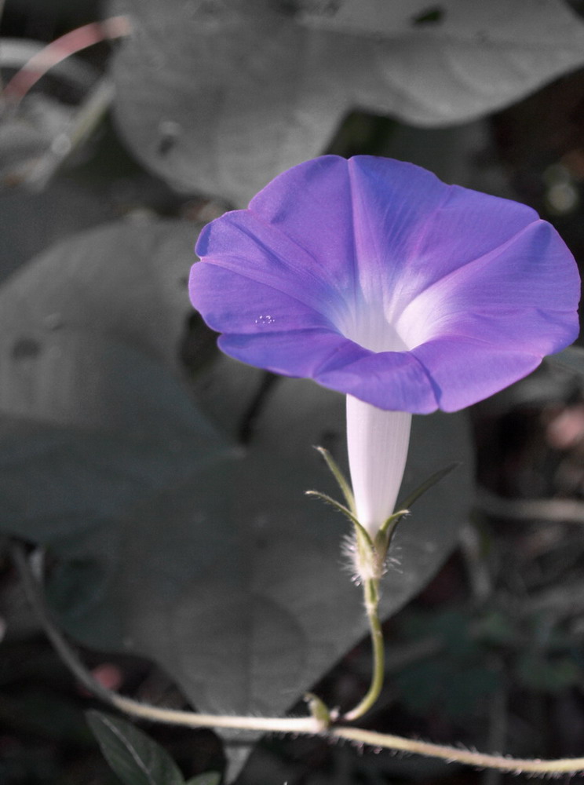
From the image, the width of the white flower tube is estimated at 8 millimeters.
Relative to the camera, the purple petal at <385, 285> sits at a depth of 181 millimeters.
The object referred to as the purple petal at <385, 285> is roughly 51 millimeters long.
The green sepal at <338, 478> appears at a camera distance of 169 millimeters.
